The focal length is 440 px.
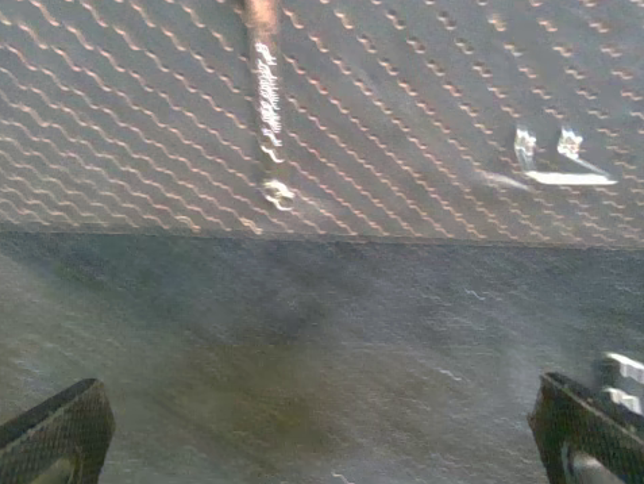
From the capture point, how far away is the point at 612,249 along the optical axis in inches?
14.50

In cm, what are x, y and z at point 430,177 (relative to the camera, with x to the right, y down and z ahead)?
(7.6, -4.5, 31.0)

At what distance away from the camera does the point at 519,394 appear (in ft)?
1.00

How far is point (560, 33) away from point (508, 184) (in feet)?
0.36

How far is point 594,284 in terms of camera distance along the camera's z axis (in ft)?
1.15

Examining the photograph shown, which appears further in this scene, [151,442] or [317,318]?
[317,318]

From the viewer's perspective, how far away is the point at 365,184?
1.046 ft

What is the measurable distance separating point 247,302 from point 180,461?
0.388 ft

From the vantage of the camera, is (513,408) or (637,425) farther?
(513,408)

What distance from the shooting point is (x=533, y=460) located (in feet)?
0.93

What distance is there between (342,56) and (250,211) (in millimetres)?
150

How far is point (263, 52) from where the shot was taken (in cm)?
23.8

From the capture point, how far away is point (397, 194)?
32.4cm

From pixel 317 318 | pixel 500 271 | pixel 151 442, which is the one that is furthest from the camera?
pixel 500 271

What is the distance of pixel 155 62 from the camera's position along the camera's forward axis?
9.60 inches

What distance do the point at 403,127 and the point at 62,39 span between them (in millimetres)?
202

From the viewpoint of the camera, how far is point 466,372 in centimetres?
31.3

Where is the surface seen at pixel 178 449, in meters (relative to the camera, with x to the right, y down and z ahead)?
(-0.094, 0.136, 0.284)

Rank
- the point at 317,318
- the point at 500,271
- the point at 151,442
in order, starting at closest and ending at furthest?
the point at 151,442 < the point at 317,318 < the point at 500,271

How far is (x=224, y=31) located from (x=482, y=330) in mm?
266

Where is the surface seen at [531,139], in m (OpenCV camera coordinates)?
(0.133, -0.065, 0.280)

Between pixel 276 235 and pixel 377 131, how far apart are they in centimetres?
13.4
